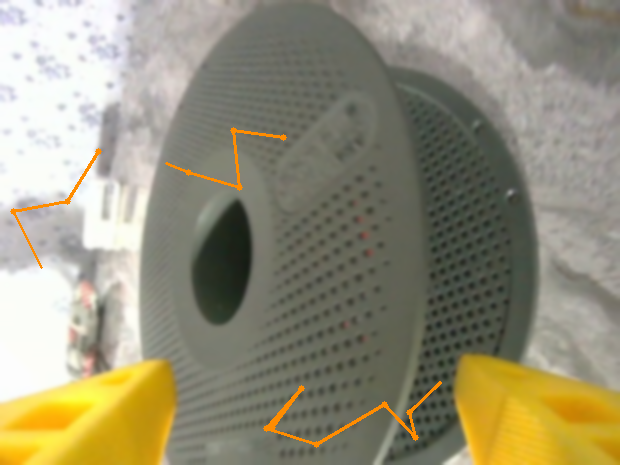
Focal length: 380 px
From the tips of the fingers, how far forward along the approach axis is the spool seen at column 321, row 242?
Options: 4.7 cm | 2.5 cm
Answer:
2.5 cm
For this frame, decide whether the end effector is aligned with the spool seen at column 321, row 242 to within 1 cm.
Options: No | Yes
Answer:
No
